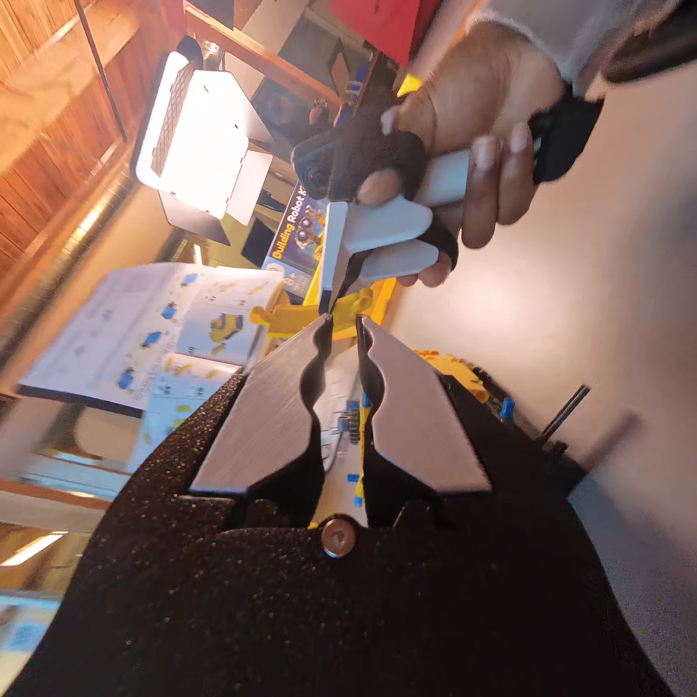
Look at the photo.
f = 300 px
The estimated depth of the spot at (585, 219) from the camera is 20 centimeters.
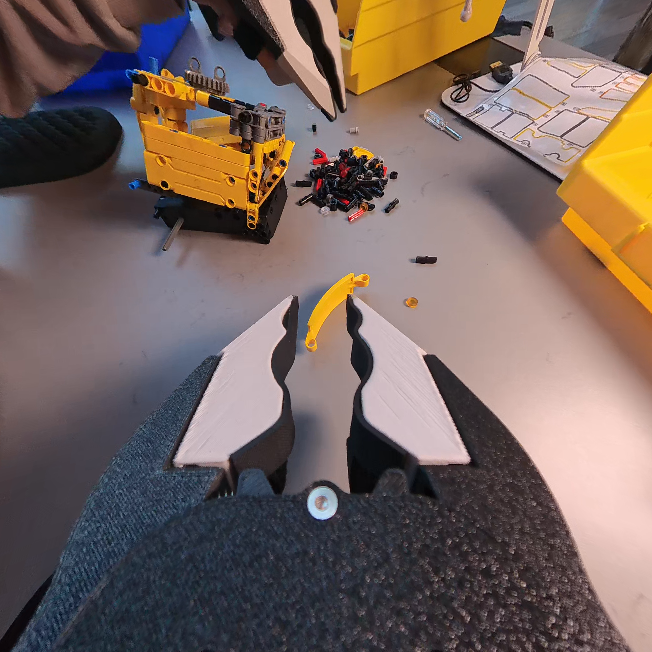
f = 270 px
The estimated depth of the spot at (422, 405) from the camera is 8 centimeters.
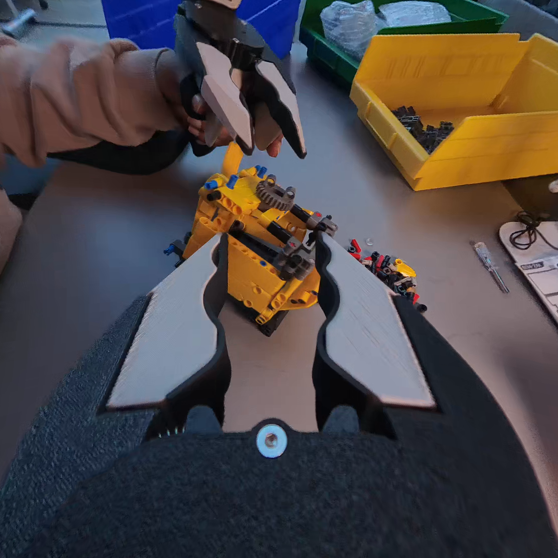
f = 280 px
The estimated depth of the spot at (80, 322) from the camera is 23 centimeters.
